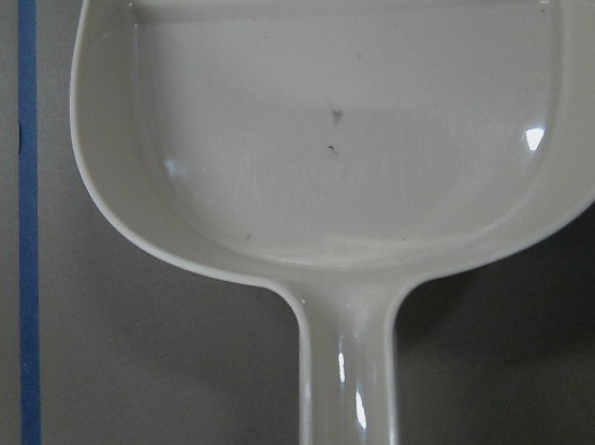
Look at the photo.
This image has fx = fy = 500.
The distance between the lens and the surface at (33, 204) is 261 mm.
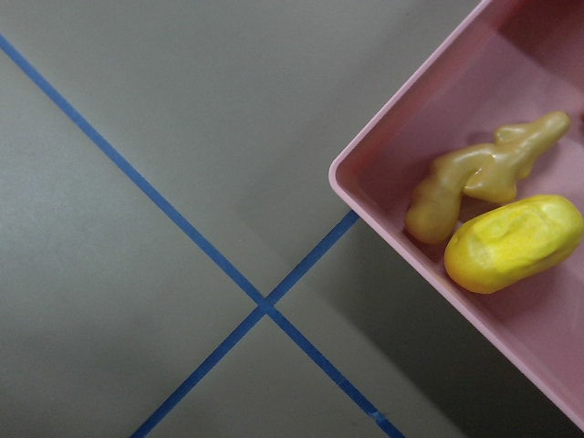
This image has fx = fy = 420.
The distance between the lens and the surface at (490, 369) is 345 mm.
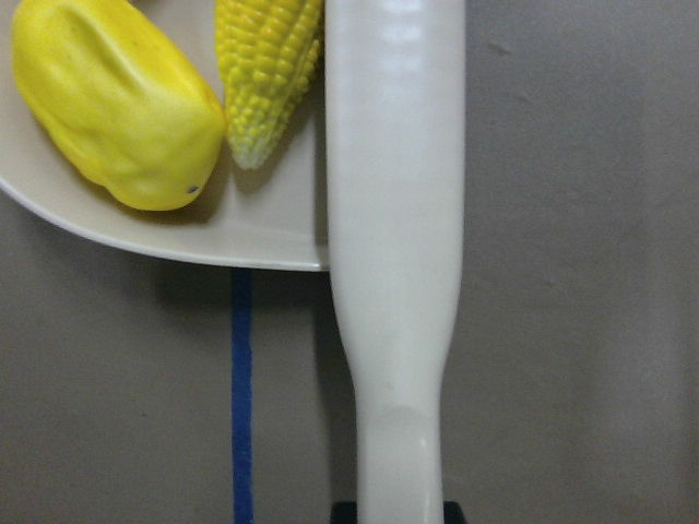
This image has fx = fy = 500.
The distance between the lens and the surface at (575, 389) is 206 mm.
